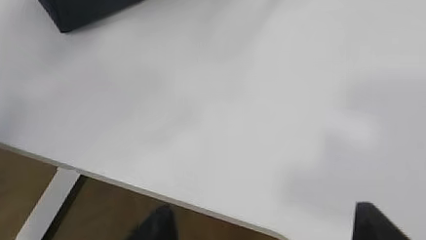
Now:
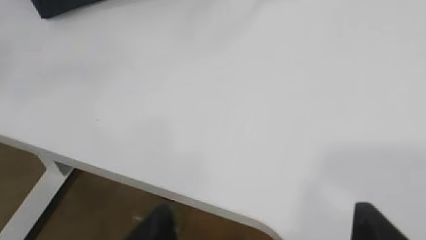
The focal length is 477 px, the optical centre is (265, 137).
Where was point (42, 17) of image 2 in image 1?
[61, 31]
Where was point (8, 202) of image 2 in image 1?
[36, 182]
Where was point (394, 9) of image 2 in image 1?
[402, 9]
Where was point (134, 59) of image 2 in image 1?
[151, 71]
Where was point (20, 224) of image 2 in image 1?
[50, 204]
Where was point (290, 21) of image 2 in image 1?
[300, 26]
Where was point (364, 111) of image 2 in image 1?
[373, 119]
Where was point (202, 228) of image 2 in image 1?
hidden
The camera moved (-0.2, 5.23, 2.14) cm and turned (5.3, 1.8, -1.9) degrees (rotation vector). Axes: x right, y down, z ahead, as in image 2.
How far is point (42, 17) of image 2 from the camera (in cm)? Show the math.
In image 1: (61, 31)
Lens distortion: small
Without the rotation = (61, 31) rotated by (-5.3, -1.8, 1.9) degrees = (50, 68)
Disparity in y = 68 - 17 = 51 px
Pixels from centre = 68 - 137 = -69 px
Depth = (focal length * move down - pixels from centre * move ahead) / disparity = (477 * 5.23 - (-69) * 2.14) / 51 = (2494.71 - (-147.66)) / 51 = 2642.37 / 51 = 51.8 cm
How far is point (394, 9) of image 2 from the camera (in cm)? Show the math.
In image 1: (402, 9)
Lens distortion: small
Without the rotation = (402, 9) rotated by (-5.3, -1.8, 1.9) degrees = (387, 60)
Disparity in y = 60 - 9 = 51 px
Pixels from centre = 60 - 137 = -77 px
Depth = (focal length * move down - pixels from centre * move ahead) / disparity = (477 * 5.23 - (-77) * 2.14) / 51 = (2494.71 - (-164.78)) / 51 = 2659.49 / 51 = 52.1 cm
